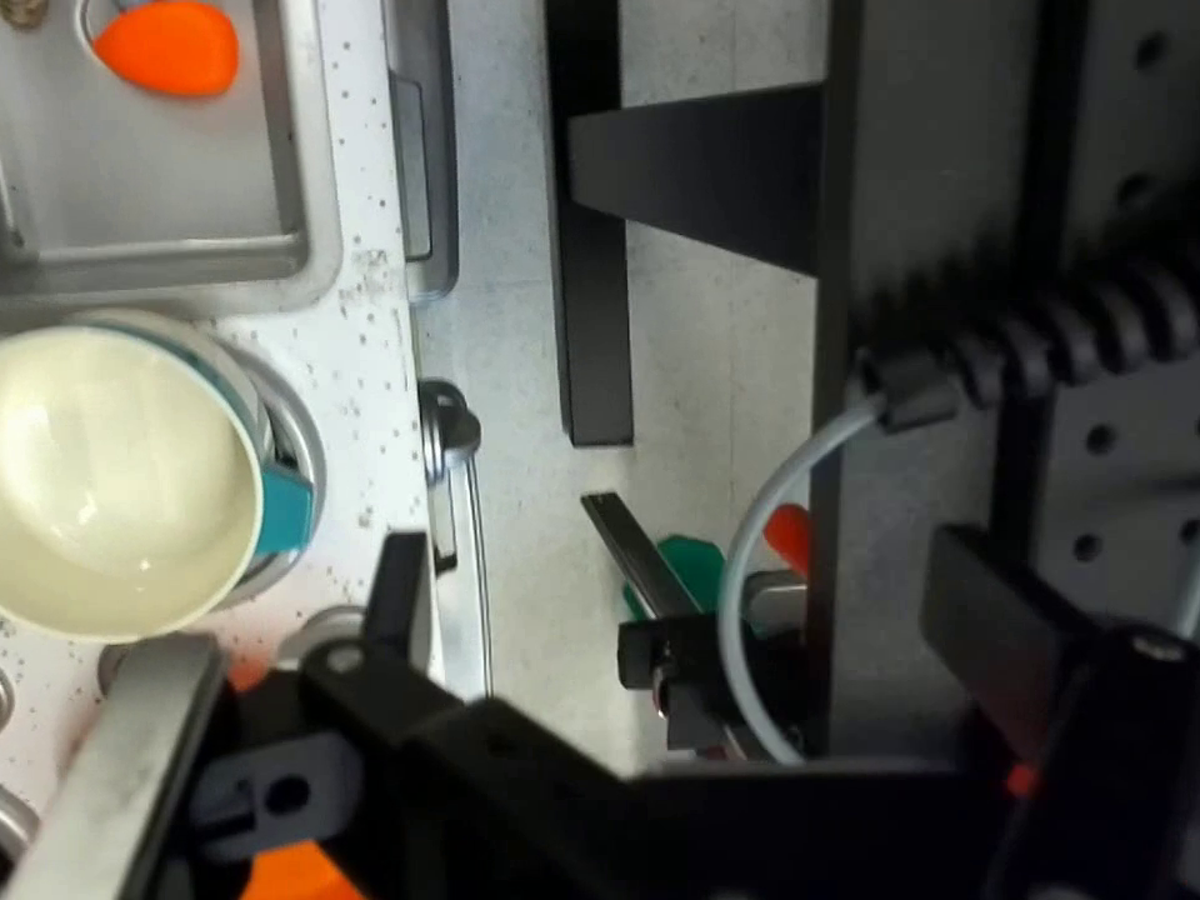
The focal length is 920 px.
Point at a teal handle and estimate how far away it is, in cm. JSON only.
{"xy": [288, 510], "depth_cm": 38.2}
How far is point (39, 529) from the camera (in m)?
0.372
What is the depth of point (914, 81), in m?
0.177
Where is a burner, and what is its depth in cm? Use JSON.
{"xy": [298, 418], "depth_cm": 40.8}
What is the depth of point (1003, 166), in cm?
18.4
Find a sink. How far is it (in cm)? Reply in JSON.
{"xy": [129, 186], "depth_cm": 44.7}
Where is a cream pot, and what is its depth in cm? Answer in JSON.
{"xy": [83, 488], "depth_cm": 37.7}
